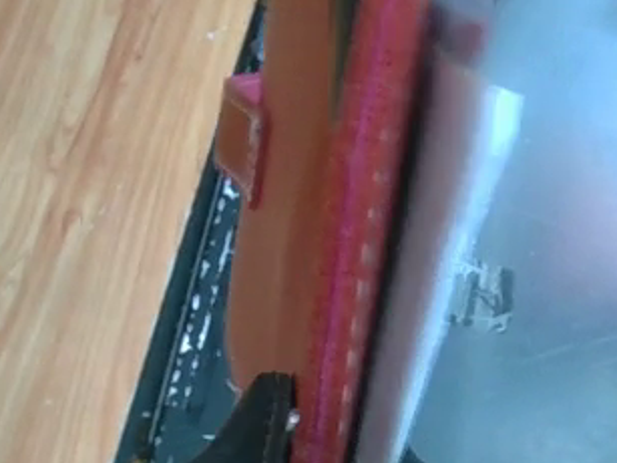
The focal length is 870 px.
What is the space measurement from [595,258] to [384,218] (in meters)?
0.53

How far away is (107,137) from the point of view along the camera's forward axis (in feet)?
1.54

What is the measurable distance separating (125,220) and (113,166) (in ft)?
0.10

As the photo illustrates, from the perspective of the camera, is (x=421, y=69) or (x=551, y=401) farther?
(x=551, y=401)

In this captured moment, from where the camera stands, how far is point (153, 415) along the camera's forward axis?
43.3 centimetres

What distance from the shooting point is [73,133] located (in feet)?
1.51

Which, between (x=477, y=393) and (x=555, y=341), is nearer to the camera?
(x=477, y=393)

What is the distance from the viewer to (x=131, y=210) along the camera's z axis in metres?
0.46

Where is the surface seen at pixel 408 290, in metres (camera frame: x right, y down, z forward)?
(0.009, 0.005, 0.077)

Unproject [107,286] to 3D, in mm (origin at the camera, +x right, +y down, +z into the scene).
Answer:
(-102, 29, 444)

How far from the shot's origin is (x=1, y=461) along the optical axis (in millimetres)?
398

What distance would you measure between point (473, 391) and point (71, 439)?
23.1 cm

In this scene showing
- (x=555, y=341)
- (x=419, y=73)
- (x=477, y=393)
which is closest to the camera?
(x=419, y=73)

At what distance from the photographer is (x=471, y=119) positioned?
0.07 metres

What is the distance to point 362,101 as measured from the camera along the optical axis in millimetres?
76

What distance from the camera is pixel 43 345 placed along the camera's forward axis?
0.42 meters

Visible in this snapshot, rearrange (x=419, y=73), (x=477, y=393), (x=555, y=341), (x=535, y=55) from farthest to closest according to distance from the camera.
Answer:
1. (x=535, y=55)
2. (x=555, y=341)
3. (x=477, y=393)
4. (x=419, y=73)

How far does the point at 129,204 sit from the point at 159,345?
0.08 metres

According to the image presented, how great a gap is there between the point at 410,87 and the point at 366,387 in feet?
0.09

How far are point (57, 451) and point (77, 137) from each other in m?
0.16

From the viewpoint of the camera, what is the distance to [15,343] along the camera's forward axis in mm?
418

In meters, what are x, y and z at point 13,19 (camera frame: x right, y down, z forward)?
(-0.156, -0.111, 0.468)

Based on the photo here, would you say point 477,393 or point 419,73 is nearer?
point 419,73
